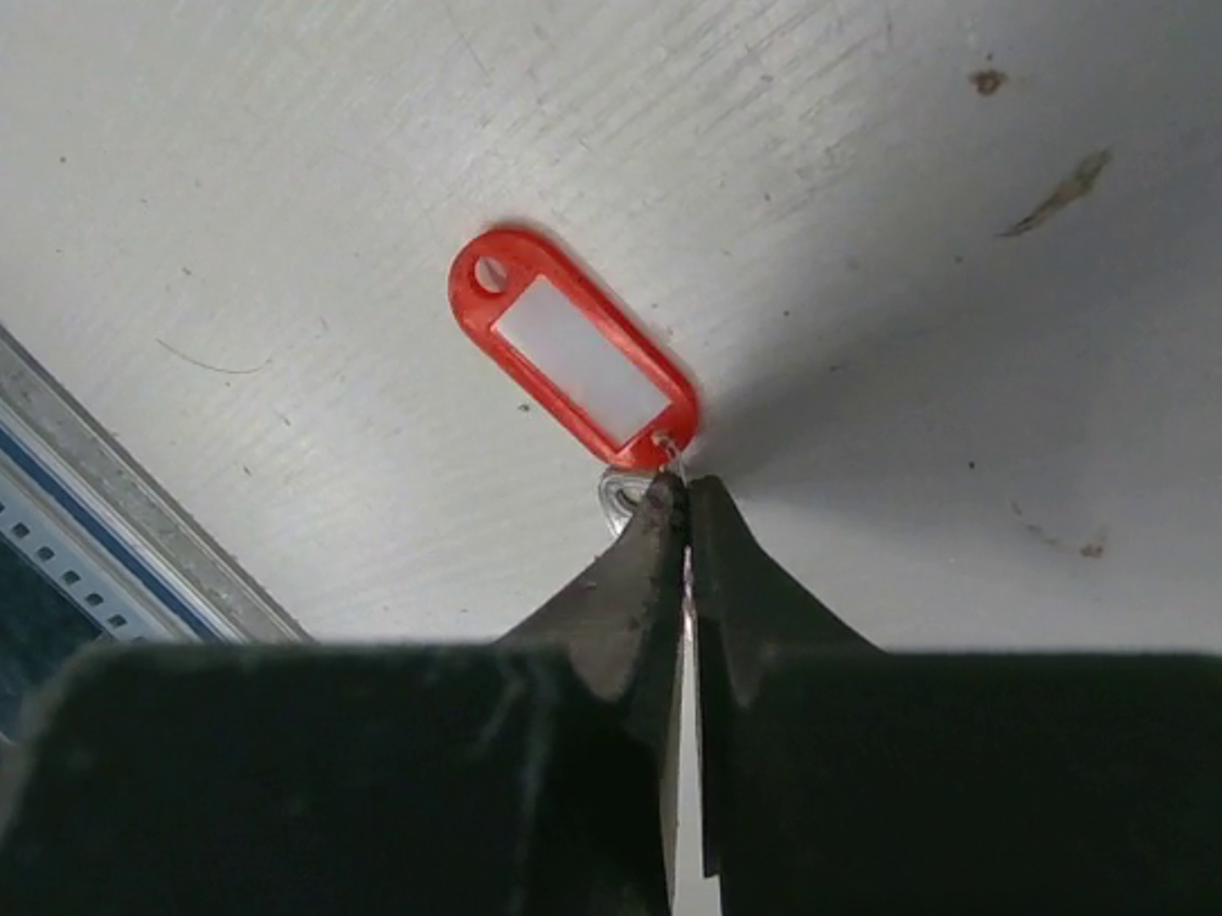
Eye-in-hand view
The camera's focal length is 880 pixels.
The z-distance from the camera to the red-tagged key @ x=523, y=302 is 14.7 centimeters.
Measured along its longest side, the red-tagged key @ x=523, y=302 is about 4.8 centimeters.
